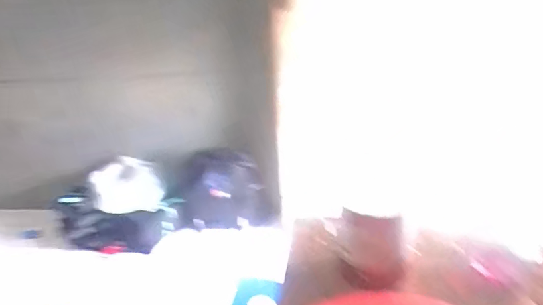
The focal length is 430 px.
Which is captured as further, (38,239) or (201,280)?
(201,280)

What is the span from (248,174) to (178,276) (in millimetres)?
591

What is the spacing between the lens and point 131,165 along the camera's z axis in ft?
5.835

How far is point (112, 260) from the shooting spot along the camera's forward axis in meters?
1.735

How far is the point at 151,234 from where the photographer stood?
5.647ft

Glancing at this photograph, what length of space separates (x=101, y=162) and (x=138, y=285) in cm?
67.0

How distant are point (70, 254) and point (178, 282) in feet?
1.499

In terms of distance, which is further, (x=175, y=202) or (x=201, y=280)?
(x=201, y=280)

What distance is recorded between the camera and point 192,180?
1.701 m

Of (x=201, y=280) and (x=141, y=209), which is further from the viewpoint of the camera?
(x=201, y=280)

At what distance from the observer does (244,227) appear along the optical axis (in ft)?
6.036

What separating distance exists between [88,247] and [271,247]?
0.750 meters

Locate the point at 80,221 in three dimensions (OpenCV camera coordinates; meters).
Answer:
(-0.739, 0.269, 1.684)

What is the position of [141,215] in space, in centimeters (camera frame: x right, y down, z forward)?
(-51.4, 25.1, 172.1)

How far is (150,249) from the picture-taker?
5.581 feet

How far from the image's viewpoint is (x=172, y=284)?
188.8 centimetres

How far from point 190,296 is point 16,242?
74.3cm

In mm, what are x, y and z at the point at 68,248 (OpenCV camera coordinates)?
(-800, 379, 1716)

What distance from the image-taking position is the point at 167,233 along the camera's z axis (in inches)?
70.43

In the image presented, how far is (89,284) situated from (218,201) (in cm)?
63.3

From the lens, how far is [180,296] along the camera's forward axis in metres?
1.910
